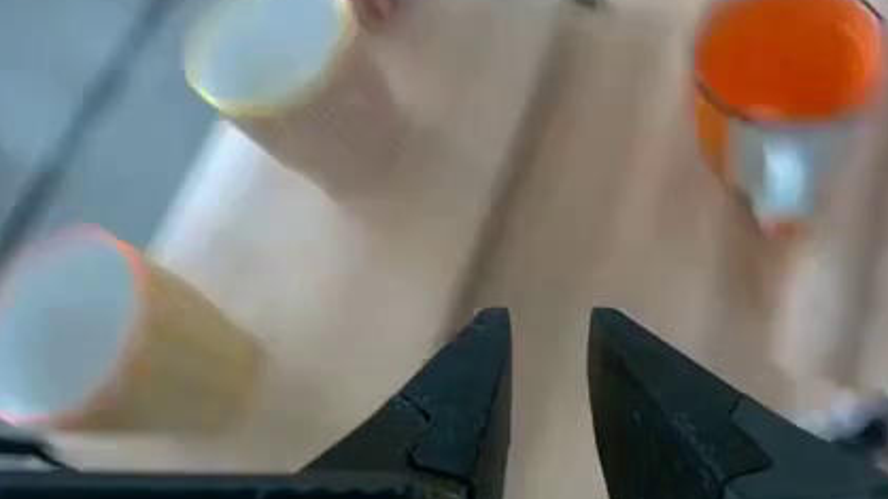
### Which way, right or left in the image, would the yellow-rimmed cup near (281,66) be shoved if the orange-rimmed cup near (791,43) were pushed straight into it?
left

### Which side of the yellow-rimmed cup near (281,66), right or left in the camera view, faces away from the orange-rimmed cup near (791,43)?
left

